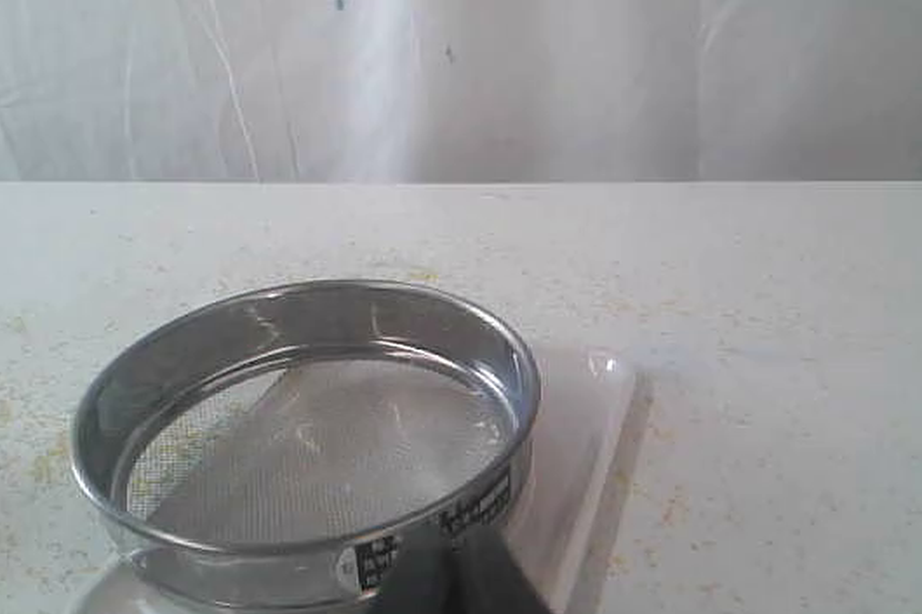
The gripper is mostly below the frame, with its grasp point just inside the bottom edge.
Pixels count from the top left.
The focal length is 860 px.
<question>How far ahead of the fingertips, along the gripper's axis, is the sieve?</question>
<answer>The sieve: 11.7 inches.</answer>
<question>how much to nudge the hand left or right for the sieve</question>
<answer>My estimate is 3.5 inches left.</answer>
